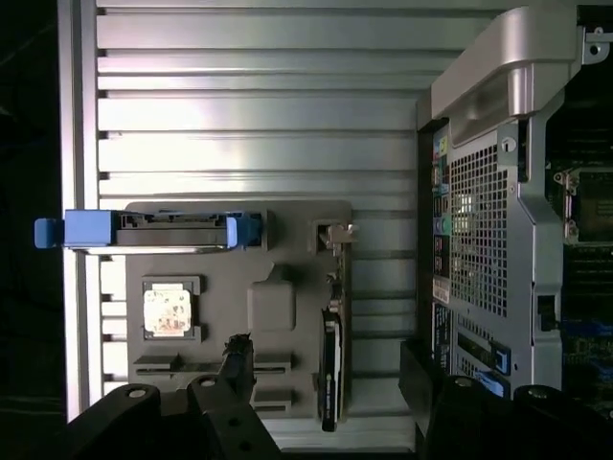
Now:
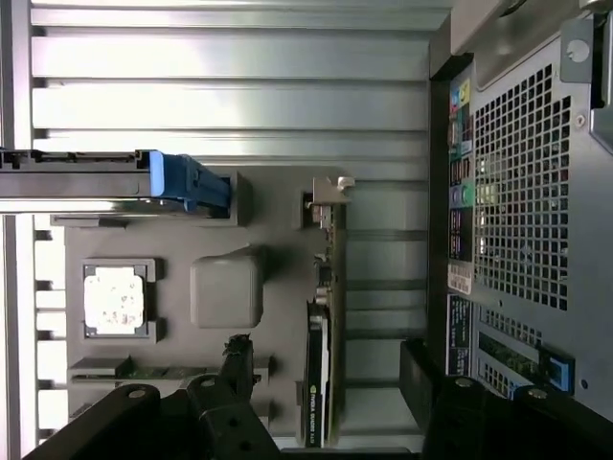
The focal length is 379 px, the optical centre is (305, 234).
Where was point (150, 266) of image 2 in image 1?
[196, 283]
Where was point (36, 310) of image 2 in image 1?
[102, 317]
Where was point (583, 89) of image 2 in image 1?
[513, 169]
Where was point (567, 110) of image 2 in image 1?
[505, 180]
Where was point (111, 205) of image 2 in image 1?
[194, 249]
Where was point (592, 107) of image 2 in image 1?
[518, 181]
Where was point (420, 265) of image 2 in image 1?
[410, 279]
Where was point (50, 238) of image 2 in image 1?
[111, 259]
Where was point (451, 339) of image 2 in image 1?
[436, 338]
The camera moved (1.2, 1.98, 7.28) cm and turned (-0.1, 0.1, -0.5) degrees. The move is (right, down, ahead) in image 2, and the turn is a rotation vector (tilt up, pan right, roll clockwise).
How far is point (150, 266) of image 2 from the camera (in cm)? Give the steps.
Match in image 1: (196, 283)
Lens distortion: small
With the camera's turn undone = (196, 283) rotated by (0.1, -0.1, 0.5) degrees = (195, 281)
Parallax in x = 195 - 150 = 45 px
Pixels from centre = 195 - 305 = -110 px
Depth = (focal length × move right - pixels from centre × move ahead) / parallax = (379 × 1.2 - (-110) × 7.28) / 45 = (454.8 - (-800.8)) / 45 = 1255.6 / 45 = 27.9 cm
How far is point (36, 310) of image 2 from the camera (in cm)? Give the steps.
Match in image 1: (102, 317)
Lens distortion: small
With the camera's turn undone = (102, 317) rotated by (0.1, -0.1, 0.5) degrees = (101, 315)
Parallax in x = 101 - 36 = 65 px
Pixels from centre = 101 - 305 = -204 px
Depth = (focal length × move right - pixels from centre × move ahead) / parallax = (379 × 1.2 - (-204) × 7.28) / 65 = (454.8 - (-1485.12)) / 65 = 1939.92 / 65 = 29.8 cm
